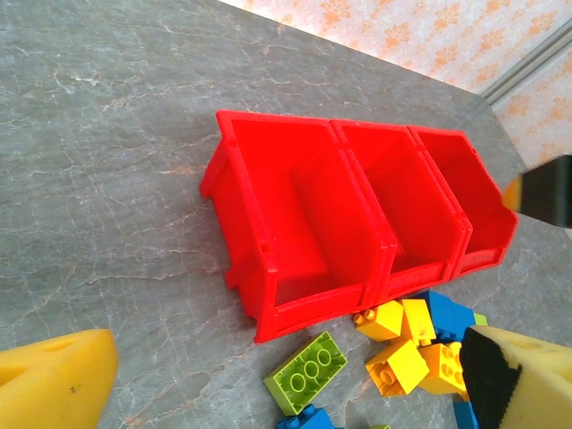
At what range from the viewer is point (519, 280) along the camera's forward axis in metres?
0.510

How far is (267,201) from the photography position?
0.361 m

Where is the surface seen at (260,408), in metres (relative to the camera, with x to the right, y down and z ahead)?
(-0.016, 0.146, 0.264)

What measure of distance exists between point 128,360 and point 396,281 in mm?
235

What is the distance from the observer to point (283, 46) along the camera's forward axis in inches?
20.60

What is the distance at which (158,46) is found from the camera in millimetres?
402

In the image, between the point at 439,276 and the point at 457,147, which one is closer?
the point at 439,276

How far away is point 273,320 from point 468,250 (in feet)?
1.119

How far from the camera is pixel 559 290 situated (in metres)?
0.547

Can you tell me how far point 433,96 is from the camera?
0.684 meters

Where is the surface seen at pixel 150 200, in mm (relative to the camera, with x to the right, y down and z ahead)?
(-114, -13, 305)

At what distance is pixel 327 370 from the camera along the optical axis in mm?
290

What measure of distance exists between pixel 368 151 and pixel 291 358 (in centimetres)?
24.7

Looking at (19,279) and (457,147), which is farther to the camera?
(457,147)

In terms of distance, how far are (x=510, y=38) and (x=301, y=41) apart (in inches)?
18.86

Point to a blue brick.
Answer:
[303,421]

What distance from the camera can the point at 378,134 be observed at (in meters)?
0.386

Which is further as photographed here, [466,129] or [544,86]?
[544,86]
